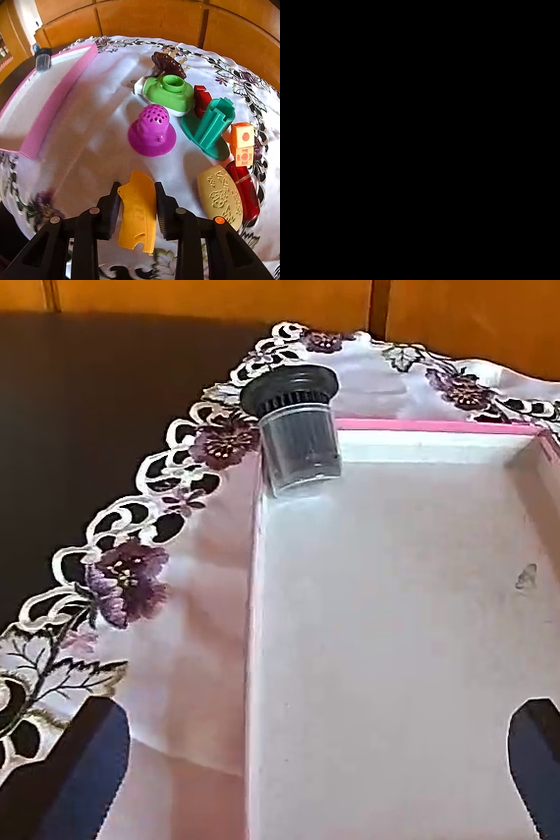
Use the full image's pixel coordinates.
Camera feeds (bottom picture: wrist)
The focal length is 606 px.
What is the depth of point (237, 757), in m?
0.235
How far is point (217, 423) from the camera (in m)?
0.419
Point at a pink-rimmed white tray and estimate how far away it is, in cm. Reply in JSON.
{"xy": [453, 657], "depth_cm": 27.3}
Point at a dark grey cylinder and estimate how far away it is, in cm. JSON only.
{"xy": [297, 430], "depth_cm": 32.9}
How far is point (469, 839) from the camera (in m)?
0.207
